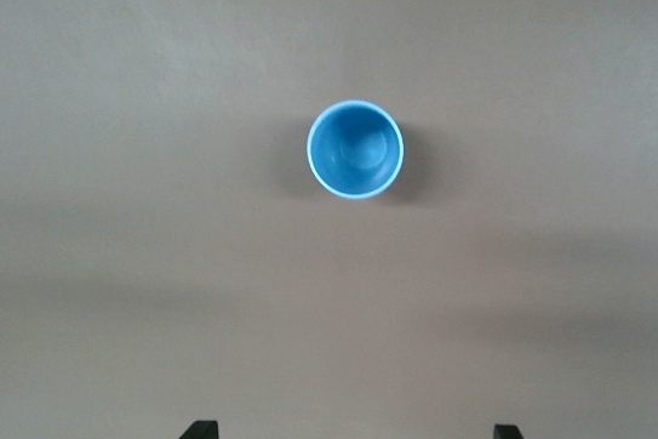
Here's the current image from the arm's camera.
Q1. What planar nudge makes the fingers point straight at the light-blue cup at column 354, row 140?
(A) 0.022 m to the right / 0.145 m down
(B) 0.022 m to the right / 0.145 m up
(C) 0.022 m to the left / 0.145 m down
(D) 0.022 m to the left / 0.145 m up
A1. D

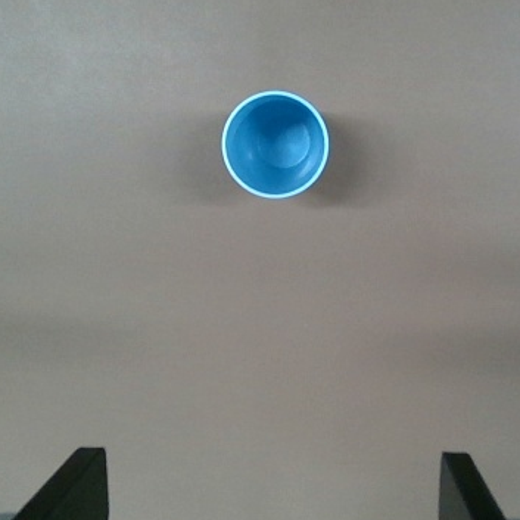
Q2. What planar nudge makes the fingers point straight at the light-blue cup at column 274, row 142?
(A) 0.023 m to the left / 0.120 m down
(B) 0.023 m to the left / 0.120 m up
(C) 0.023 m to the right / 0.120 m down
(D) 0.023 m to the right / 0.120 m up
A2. B

